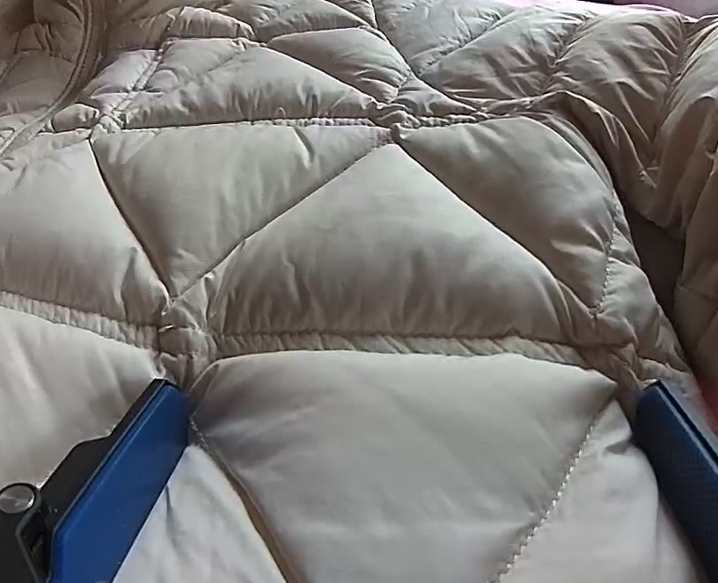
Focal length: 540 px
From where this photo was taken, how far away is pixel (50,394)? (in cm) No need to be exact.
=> 11 centimeters
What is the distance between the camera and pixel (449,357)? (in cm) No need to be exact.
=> 12 centimeters
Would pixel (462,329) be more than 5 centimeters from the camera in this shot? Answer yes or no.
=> yes
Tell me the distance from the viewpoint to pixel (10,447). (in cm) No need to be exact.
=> 10 centimeters
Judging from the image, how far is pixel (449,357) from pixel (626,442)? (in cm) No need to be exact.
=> 4 centimeters
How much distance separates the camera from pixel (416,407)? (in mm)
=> 107 millimeters
